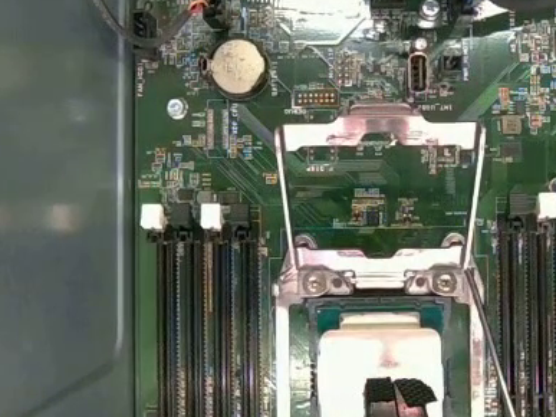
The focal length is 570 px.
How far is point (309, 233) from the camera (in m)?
0.210
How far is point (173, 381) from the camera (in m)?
0.207
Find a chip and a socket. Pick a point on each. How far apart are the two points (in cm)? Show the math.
Chip: pixel (380, 355), depth ≈ 19.9 cm
Socket: pixel (329, 317), depth ≈ 20.3 cm
Offset across the image ≈ 2.2 cm
Depth offset = 20.3 - 19.9 = 0.4 cm
Distance = √(offset across the image² + depth offset²) = √(2.2² + 0.4²) = 2.2 cm
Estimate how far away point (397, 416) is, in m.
0.133
